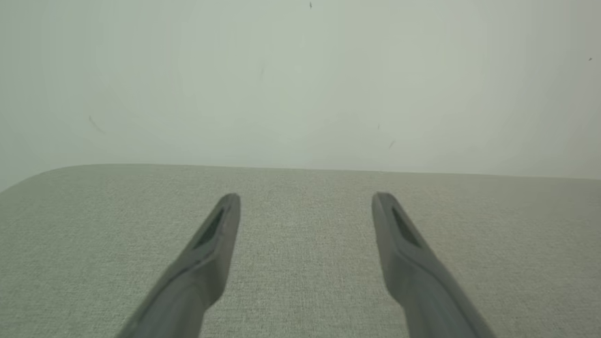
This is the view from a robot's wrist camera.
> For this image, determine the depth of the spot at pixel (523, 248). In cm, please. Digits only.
33.4
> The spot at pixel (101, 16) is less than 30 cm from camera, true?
no
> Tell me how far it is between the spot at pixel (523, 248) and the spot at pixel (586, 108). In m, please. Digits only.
0.554
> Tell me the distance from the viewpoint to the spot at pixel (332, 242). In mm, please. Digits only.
326
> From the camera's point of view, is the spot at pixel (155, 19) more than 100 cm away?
no
